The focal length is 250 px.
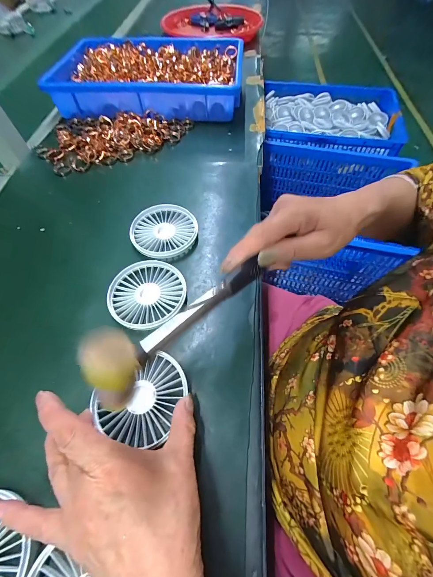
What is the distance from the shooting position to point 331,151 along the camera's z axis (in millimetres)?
1030

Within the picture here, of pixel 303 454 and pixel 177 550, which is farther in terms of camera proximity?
pixel 303 454

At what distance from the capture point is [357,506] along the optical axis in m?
0.163

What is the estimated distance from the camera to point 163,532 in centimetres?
14.6

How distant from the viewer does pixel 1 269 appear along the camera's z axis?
32.9 cm

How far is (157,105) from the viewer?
0.455m

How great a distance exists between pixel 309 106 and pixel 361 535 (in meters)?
1.511

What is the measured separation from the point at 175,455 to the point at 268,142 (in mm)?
1152

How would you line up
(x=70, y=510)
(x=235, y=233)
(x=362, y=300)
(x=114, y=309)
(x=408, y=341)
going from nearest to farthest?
(x=70, y=510) → (x=408, y=341) → (x=362, y=300) → (x=114, y=309) → (x=235, y=233)

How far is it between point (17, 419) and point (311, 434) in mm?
292

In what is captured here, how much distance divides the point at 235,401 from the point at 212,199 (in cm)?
28.2

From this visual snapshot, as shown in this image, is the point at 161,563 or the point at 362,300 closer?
the point at 161,563

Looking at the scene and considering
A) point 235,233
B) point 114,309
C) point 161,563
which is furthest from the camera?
point 235,233

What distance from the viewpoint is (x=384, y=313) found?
224mm

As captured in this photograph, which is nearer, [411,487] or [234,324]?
[411,487]

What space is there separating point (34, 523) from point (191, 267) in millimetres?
255

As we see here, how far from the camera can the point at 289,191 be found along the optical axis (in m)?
1.217

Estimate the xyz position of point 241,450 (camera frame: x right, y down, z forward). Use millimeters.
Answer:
(22, 145, 224)

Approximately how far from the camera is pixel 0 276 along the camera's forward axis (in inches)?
12.82

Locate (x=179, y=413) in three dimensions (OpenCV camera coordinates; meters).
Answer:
(-0.031, 0.106, 0.211)

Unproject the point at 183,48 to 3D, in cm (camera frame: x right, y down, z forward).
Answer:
(-6.9, -50.3, 52.6)

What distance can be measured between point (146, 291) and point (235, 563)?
0.250 m

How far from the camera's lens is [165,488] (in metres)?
0.162
